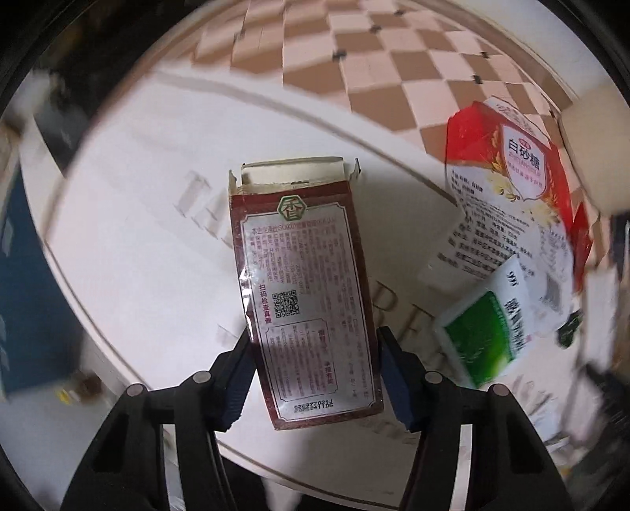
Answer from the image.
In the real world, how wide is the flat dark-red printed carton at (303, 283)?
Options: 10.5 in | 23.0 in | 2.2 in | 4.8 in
2.2 in
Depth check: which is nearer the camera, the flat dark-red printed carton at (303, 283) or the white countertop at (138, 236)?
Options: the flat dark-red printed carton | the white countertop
the flat dark-red printed carton
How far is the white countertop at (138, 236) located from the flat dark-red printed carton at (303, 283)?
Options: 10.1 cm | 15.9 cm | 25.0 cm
15.9 cm
